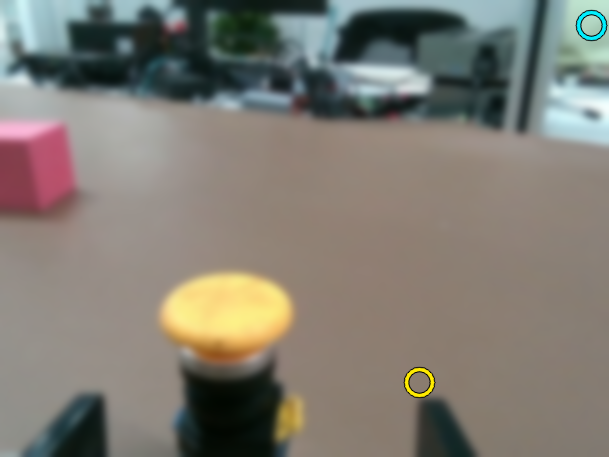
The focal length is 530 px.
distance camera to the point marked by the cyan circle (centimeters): 156.0
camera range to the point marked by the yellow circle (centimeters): 23.7
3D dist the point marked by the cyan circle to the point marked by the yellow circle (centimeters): 168.1
